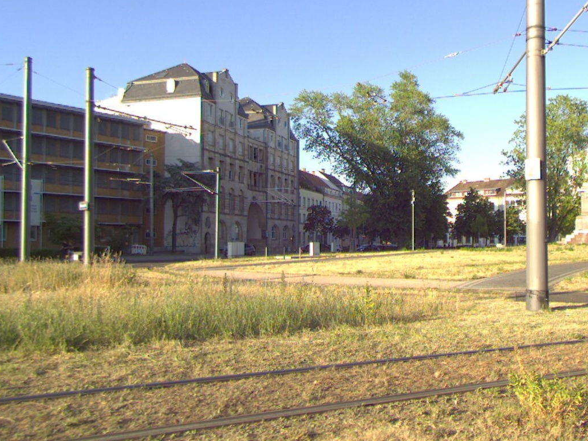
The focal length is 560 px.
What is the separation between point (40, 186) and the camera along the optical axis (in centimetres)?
6434

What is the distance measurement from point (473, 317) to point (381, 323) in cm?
174

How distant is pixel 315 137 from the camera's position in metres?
68.1

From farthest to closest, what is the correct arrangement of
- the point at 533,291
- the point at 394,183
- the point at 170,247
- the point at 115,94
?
the point at 115,94
the point at 170,247
the point at 394,183
the point at 533,291

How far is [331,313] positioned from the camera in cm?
1027

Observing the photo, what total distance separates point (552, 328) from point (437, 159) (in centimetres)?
6287

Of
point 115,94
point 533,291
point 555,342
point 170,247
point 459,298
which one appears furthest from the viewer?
point 115,94

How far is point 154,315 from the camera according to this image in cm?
885

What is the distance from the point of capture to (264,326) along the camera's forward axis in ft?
29.1

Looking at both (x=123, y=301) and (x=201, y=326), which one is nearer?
(x=201, y=326)

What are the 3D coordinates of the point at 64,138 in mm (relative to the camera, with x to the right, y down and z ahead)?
(-26149, -9069, 67692)

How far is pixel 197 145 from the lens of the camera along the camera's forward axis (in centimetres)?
7612

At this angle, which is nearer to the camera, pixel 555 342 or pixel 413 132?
pixel 555 342

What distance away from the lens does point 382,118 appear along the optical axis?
62833 millimetres

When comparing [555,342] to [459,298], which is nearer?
[555,342]

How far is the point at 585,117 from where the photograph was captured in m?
76.4

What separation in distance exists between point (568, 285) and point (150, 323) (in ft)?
42.9

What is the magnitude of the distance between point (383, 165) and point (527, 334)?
2261 inches

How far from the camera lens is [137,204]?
7421cm

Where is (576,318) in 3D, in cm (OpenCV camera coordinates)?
(510, 170, 973)

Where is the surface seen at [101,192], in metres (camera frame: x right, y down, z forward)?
(-22.98, -3.20, 70.55)

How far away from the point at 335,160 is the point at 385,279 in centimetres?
4894

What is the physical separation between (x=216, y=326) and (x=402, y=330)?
2.86 meters
